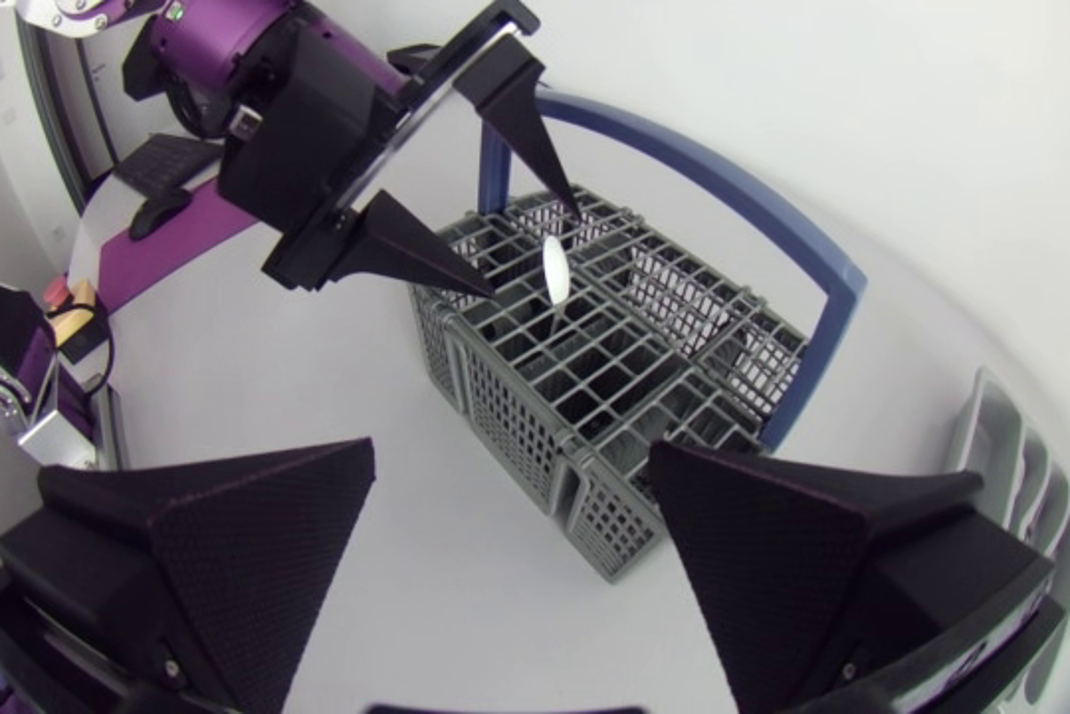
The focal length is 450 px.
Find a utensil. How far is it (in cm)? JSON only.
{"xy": [553, 268], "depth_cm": 22.2}
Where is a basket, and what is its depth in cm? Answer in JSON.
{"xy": [595, 377], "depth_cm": 20.4}
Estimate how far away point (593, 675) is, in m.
0.204
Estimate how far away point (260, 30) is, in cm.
11.7
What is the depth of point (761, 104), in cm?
55.9
